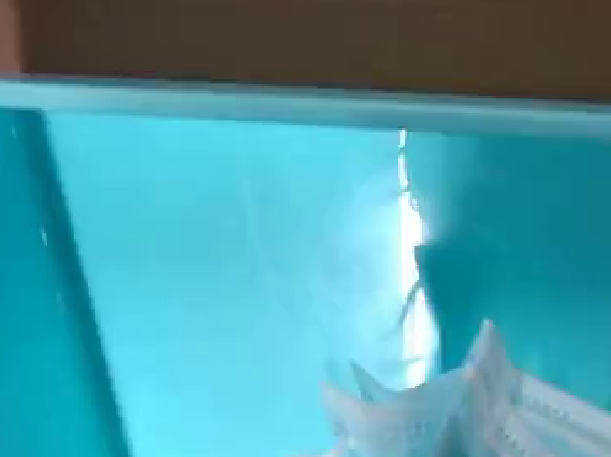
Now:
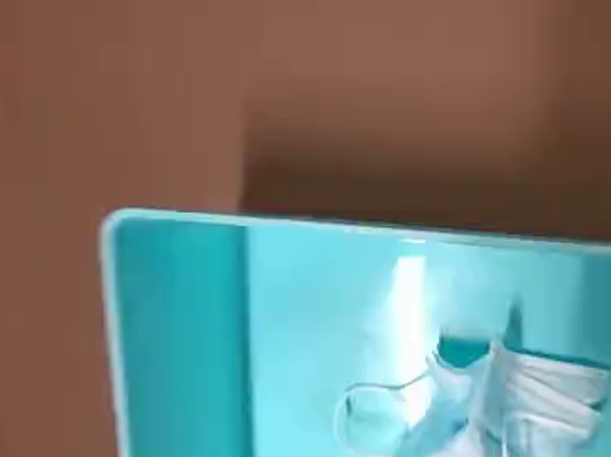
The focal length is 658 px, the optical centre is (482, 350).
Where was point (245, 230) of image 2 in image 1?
[40, 115]
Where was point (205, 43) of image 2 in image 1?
out of view
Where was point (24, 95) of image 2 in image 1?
out of view
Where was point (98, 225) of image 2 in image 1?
out of view
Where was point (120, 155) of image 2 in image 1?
out of view
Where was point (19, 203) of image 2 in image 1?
out of view
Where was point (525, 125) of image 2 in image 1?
out of view
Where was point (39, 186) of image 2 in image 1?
out of view
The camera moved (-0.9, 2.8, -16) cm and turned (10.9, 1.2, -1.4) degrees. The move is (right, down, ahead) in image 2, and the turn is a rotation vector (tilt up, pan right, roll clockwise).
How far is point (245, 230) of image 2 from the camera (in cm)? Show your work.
Match in image 1: (40, 115)
Lens distortion: small
Corrected for the turn = (40, 115) rotated by (-10.9, -1.2, 1.4) degrees = (46, 236)
Shift in x = 46 - 245 = -199 px
Pixels from centre = 46 - 482 = -436 px
Depth = (focal length * move right - pixels from centre * move ahead) / shift = (658 * (-0.9) - (-436) * (-16)) / (-199) = (-592.2 - 6976) / (-199) = -7568.2 / (-199) = 38.0 cm
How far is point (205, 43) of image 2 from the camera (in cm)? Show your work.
Match in image 1: out of view, so can't triangulate
Depth by eye: about 35.1 cm
